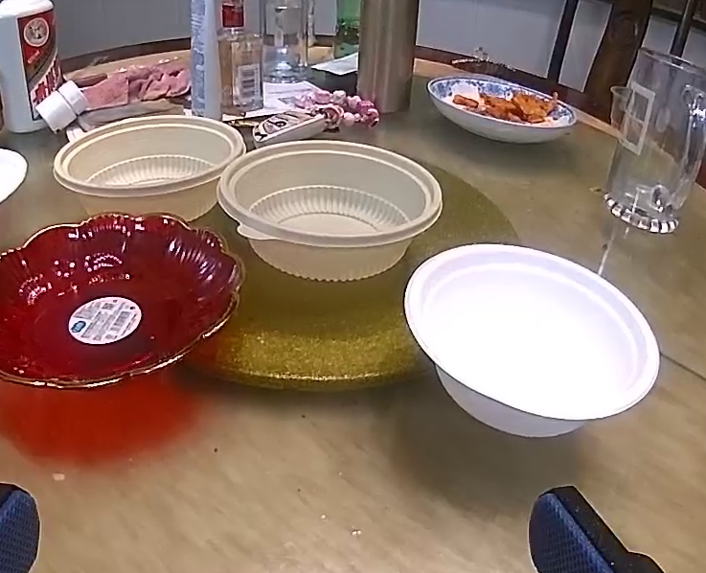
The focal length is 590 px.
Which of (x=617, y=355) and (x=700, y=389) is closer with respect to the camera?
(x=617, y=355)

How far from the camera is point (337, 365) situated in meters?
0.328

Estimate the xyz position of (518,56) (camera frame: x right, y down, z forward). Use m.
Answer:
(0.520, -0.704, 1.667)

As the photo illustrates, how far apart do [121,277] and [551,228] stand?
1.227 feet

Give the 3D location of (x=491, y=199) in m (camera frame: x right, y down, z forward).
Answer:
(0.134, -0.083, 0.552)

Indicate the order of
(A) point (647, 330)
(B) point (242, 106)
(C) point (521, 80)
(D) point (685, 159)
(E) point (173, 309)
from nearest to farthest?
1. (A) point (647, 330)
2. (E) point (173, 309)
3. (D) point (685, 159)
4. (B) point (242, 106)
5. (C) point (521, 80)

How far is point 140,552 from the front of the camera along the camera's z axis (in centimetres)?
24.2

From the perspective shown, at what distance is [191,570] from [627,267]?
0.426m

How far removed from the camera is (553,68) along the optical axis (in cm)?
150.7

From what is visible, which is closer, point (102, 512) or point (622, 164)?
point (102, 512)

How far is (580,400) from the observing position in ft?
0.948

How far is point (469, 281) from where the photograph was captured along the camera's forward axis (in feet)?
1.057

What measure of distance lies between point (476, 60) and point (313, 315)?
770 mm

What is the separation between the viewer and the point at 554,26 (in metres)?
1.607

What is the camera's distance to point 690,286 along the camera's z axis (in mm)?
472

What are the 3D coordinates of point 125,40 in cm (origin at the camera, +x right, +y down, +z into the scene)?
(-70.3, -79.6, 166.3)

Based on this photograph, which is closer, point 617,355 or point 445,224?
point 617,355

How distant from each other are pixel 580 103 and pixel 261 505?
0.880 metres

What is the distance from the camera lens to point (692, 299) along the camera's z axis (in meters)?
0.457

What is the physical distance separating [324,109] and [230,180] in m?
0.231

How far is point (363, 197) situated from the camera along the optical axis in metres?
0.446

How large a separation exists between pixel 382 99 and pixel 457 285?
40.2cm

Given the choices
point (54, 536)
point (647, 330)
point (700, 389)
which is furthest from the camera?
point (700, 389)
